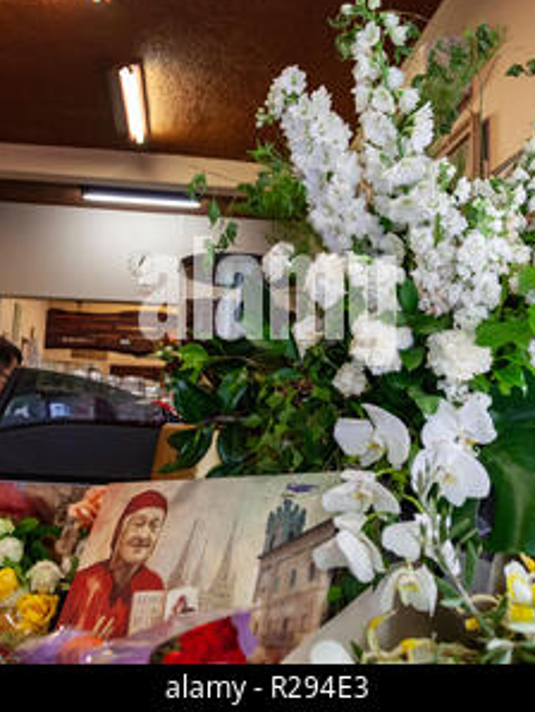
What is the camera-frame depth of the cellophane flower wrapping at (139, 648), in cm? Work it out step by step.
Edge pixels: (23, 643), (257, 642)
True size across the view: about 15.4 cm
Apparent size = sqrt((257 - 23)^2 + (643 - 642)^2) = 234 px
Focal length: about 640 px
Depth = focal length * true size / apparent size = 640 * 15.4 / 234 = 42.1 cm
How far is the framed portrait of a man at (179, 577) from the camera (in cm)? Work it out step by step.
Edge pixels: (71, 581), (330, 581)
True size across the view: about 20.5 cm
Apparent size = 330 - 71 = 259 px
Depth = focal length * true size / apparent size = 640 * 20.5 / 259 = 50.7 cm
